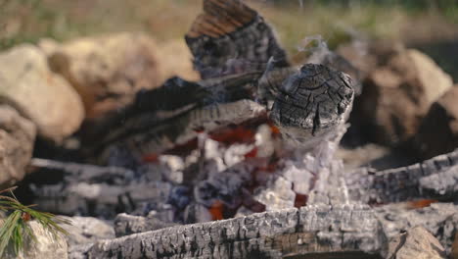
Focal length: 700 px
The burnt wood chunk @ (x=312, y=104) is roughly 9.3 centimeters across.
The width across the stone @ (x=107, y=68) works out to 18.4 centimeters.
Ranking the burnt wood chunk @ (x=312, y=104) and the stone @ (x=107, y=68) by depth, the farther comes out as the stone.
